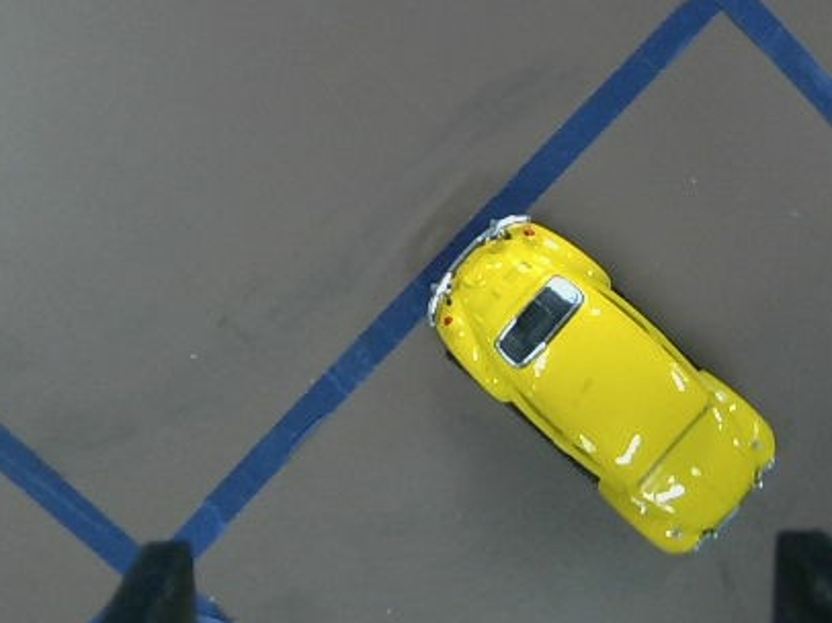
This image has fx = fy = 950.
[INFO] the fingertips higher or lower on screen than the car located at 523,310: Lower
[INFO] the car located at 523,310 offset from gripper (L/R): Right: 0.02 m
